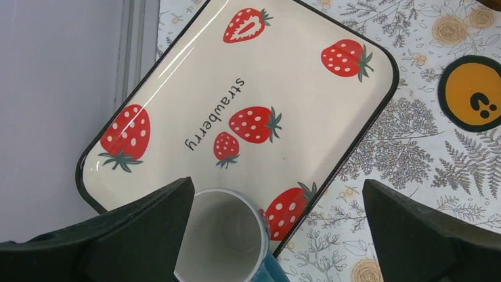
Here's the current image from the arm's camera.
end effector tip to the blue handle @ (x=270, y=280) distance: 12 centimeters
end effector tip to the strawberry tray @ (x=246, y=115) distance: 22 centimeters
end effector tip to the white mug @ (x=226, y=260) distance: 16 centimeters
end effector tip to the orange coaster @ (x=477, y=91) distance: 30 centimeters
